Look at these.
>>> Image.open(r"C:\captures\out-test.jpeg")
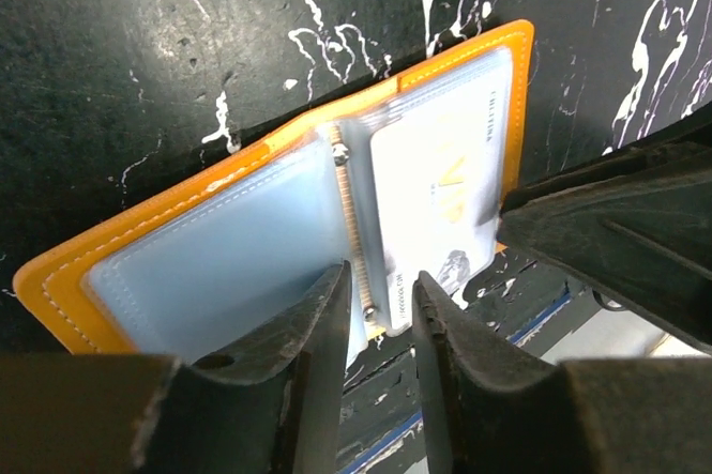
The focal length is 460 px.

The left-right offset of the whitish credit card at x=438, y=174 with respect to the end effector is 1.9 centimetres right.
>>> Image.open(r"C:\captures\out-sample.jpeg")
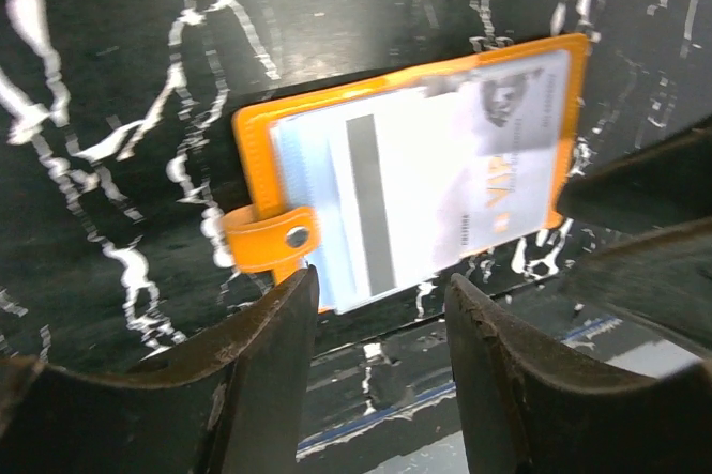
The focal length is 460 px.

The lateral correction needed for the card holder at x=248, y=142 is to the left.
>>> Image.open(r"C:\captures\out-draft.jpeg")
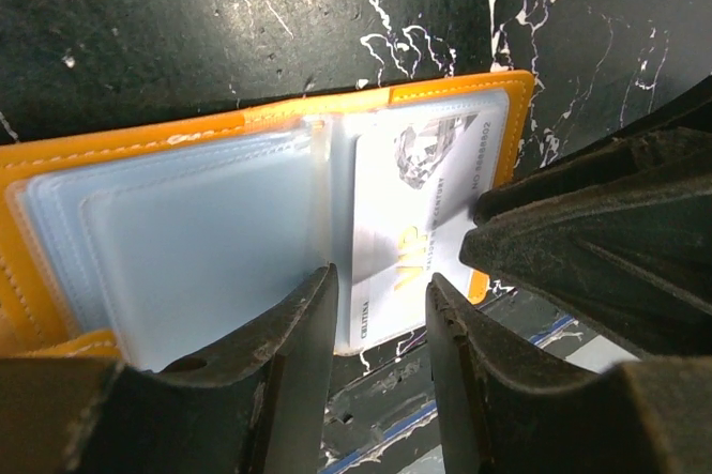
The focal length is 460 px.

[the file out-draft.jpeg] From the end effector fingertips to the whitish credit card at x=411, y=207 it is 2.5 centimetres.
